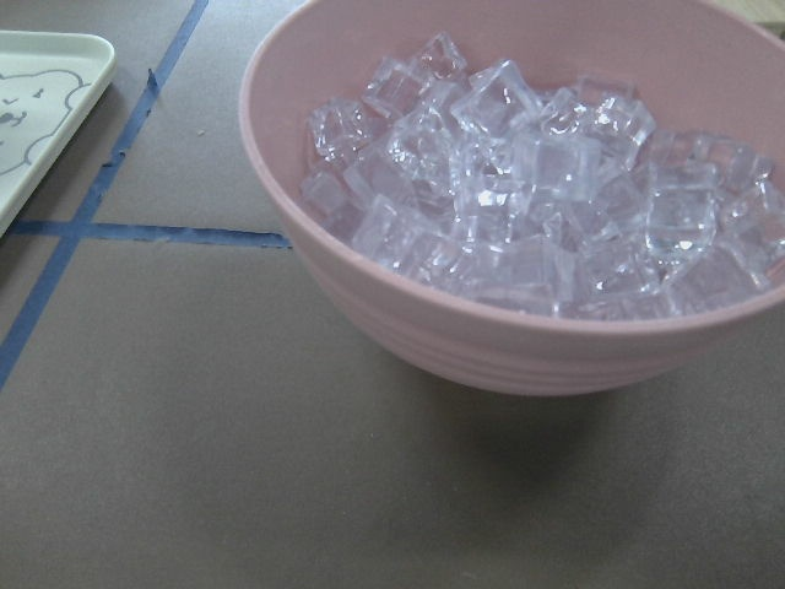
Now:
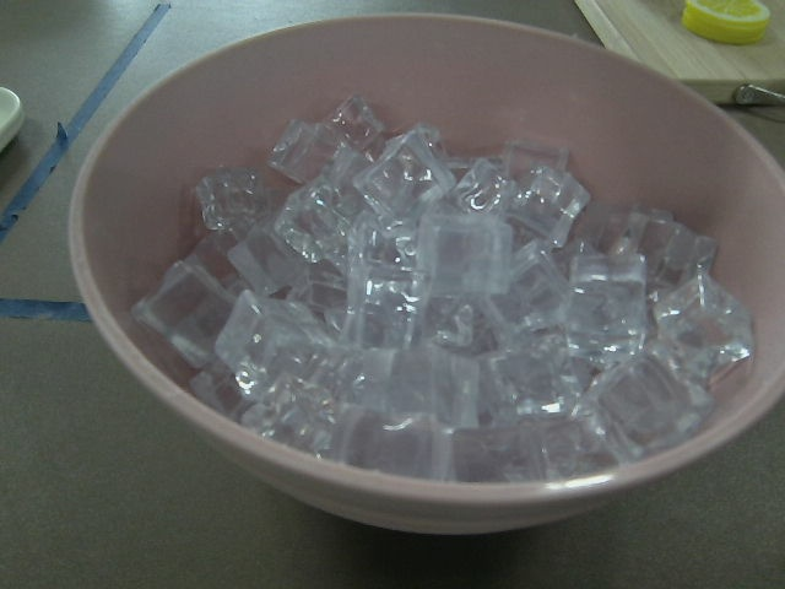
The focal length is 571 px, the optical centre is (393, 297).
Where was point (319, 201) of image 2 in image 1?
[426, 125]
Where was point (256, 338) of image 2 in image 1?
[387, 236]
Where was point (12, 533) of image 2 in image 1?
[166, 409]
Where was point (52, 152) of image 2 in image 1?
[145, 97]
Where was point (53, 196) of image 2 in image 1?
[153, 136]
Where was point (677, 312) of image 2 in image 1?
[740, 214]
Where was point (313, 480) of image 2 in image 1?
[470, 320]
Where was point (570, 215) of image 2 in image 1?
[638, 142]
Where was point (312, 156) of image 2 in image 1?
[402, 91]
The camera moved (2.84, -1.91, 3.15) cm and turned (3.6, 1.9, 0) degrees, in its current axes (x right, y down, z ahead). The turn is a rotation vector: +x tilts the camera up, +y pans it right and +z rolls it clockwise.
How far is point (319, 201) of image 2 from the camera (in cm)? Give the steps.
In image 1: (426, 125)
Lens distortion: small
Without the rotation = (426, 125) rotated by (-3.6, -1.9, 0) degrees = (407, 164)
Parallax in x = 407 - 319 = 88 px
Pixels from centre = 407 - 393 = 14 px
Depth = (focal length * move right - pixels from centre * move ahead) / parallax = (571 * 2.84 - 14 * 3.15) / 88 = (1621.64 - 44.1) / 88 = 1577.54 / 88 = 17.9 cm
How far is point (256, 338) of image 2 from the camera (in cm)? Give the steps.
In image 1: (387, 236)
Lens distortion: small
Without the rotation = (387, 236) rotated by (-3.6, -1.9, 0) degrees = (368, 272)
Parallax in x = 368 - 256 = 112 px
Pixels from centre = 368 - 393 = -25 px
Depth = (focal length * move right - pixels from centre * move ahead) / parallax = (571 * 2.84 - (-25) * 3.15) / 112 = (1621.64 - (-78.75)) / 112 = 1700.39 / 112 = 15.2 cm
